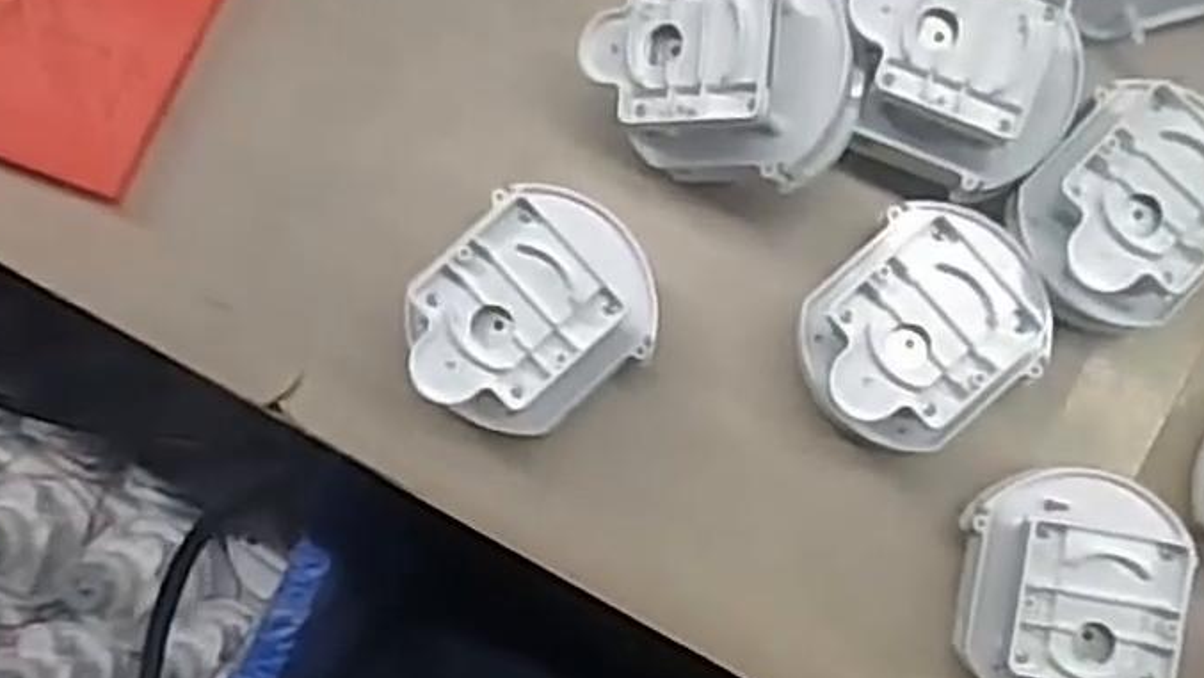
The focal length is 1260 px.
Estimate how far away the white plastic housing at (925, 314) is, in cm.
36.3
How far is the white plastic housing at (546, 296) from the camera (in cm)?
36.1
